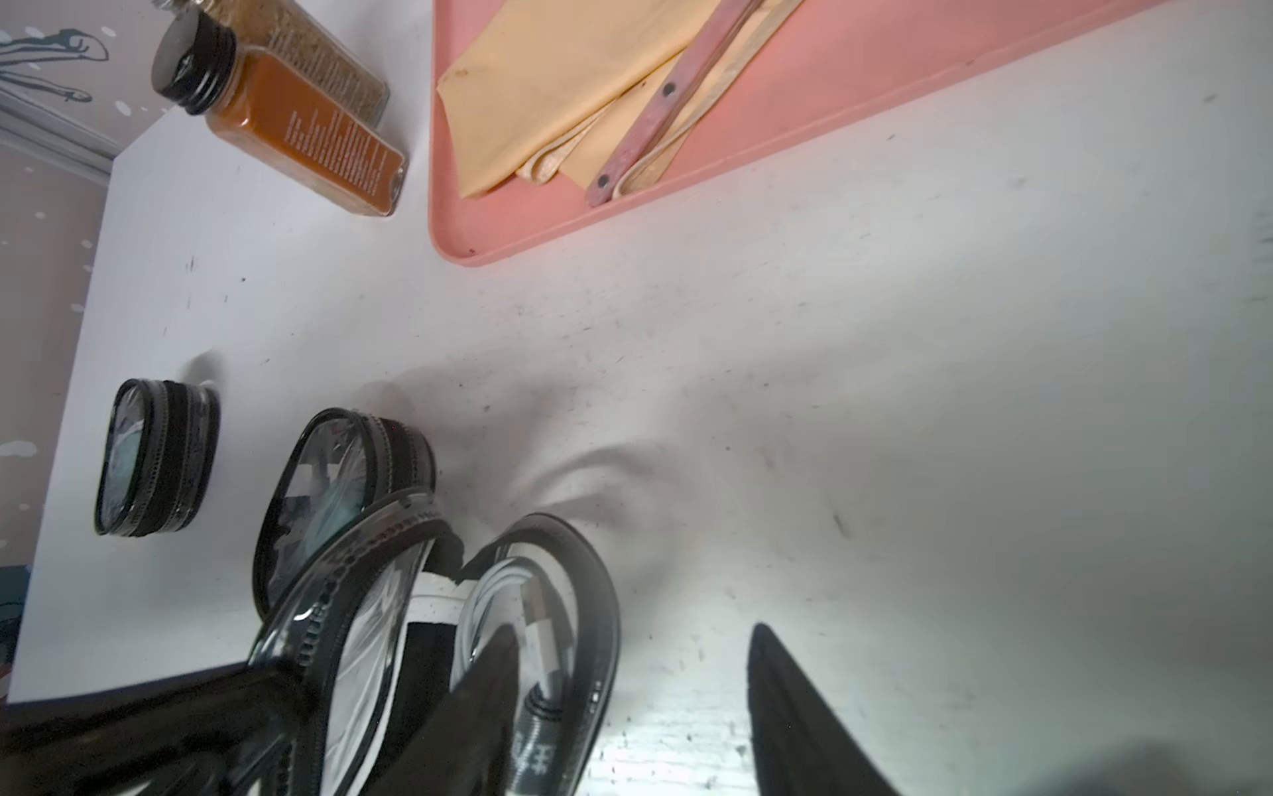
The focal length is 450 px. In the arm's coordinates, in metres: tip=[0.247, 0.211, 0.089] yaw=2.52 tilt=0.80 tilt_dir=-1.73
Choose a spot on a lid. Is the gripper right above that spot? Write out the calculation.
Lid: pixel (192, 67)
Where the gripper would land: (725, 589)
Error right in the image ≈ -0.209 m
Error up in the image ≈ 0.207 m
Image right, in the arm's axes = (cos(yaw), sin(yaw)) = (cos(2.52), sin(2.52)) = (-0.813, 0.582)
Image up, in the arm's axes = (-sin(yaw), cos(yaw)) = (-0.582, -0.813)
Move = error right × image right + error up × image up = -0.209 × (-0.813, 0.582) + 0.207 × (-0.582, -0.813) = (0.049, -0.290) m
New position = tip + move = (0.247, 0.211) + (0.049, -0.290) = (0.296, -0.079) m
Distance to move = √(0.049² + (-0.290)²) = 0.294 m
Lined up (within 0.02 m)? 0.294 ≥ 0.02, so no
